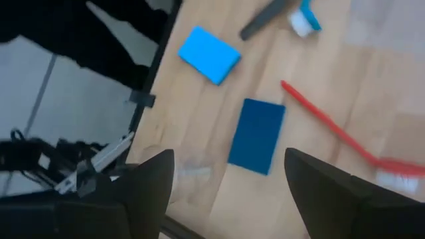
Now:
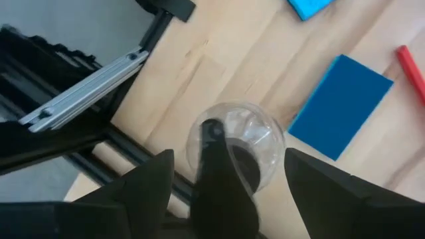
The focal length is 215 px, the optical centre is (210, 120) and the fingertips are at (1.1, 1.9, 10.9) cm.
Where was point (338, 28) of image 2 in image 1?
[242, 82]
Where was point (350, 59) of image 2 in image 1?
[252, 100]
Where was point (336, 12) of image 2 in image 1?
[238, 72]
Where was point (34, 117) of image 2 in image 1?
[62, 185]
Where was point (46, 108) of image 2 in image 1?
[69, 178]
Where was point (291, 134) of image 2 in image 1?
[231, 163]
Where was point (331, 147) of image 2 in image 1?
[260, 166]
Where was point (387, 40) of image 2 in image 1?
[275, 79]
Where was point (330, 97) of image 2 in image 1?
[247, 129]
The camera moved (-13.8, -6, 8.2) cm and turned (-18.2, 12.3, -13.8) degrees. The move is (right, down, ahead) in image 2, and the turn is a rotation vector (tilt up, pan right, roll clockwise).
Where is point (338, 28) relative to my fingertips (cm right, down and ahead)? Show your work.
Match in image 1: (242, 82)
Lens distortion: small
Without the rotation = (242, 82) rotated by (18.2, -12.3, 13.8) degrees = (214, 11)
Disparity in x = 214 - 338 = -124 px
Pixels from centre = 214 - 210 = 4 px
Depth = (focal length * move right - pixels from centre * move ahead) / disparity = (215 * (-13.8) - 4 * 8.2) / (-124) = (-2967 - 32.8) / (-124) = -2999.8 / (-124) = 24.2 cm
Right of the camera ~ 14.5 cm
Down from the camera ~ -10.6 cm
From the fingertips = (right, down, depth) - fingertips = (14.5, -10.6, 24.2) - (1.1, 1.9, 10.9) = (13.4, -12.5, 13.3) cm
Between the fingers? no
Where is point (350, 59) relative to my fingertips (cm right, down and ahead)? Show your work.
Match in image 1: (252, 100)
Lens distortion: small
Without the rotation = (252, 100) rotated by (18.2, -12.3, 13.8) degrees = (219, 34)
Disparity in x = 219 - 350 = -131 px
Pixels from centre = 219 - 210 = 9 px
Depth = (focal length * move right - pixels from centre * move ahead) / disparity = (215 * (-13.8) - 9 * 8.2) / (-131) = (-2967 - 73.8) / (-131) = -3040.8 / (-131) = 23.2 cm
Right of the camera ~ 15.3 cm
Down from the camera ~ -6.7 cm
From the fingertips = (right, down, depth) - fingertips = (15.3, -6.7, 23.2) - (1.1, 1.9, 10.9) = (14.2, -8.6, 12.3) cm
Between the fingers? no
